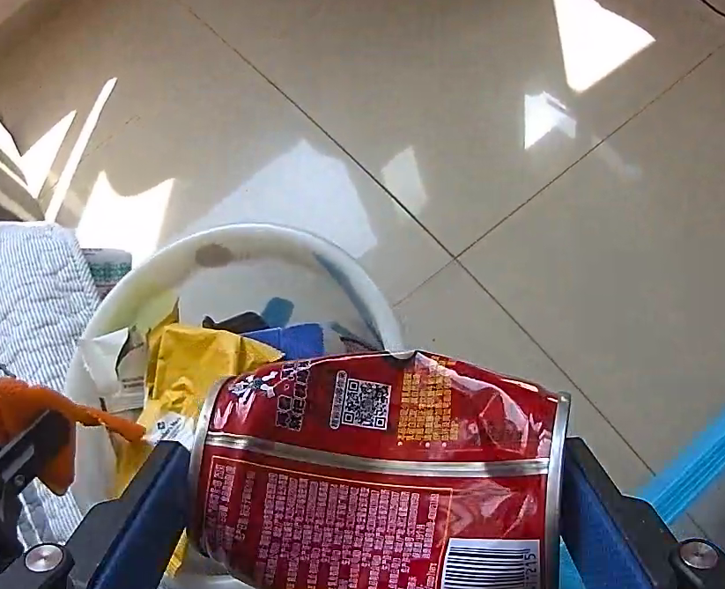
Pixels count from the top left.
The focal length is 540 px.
Please tell me whether the point at (x=292, y=124) or the point at (x=534, y=122) is farther from the camera.
Answer: the point at (x=292, y=124)
What's the camera depth reading for the point at (x=125, y=546)?
Answer: 2.9 inches
Okay, the point at (x=233, y=476) versus the point at (x=431, y=71): which one's closer to the camera?
Answer: the point at (x=233, y=476)
